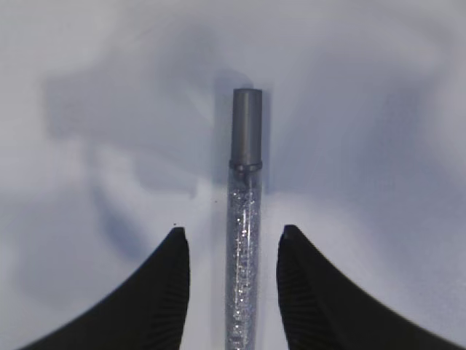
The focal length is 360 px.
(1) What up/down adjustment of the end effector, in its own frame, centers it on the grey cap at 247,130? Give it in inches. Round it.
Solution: Up: 1 in
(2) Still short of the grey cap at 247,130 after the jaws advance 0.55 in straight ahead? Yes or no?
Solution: Yes
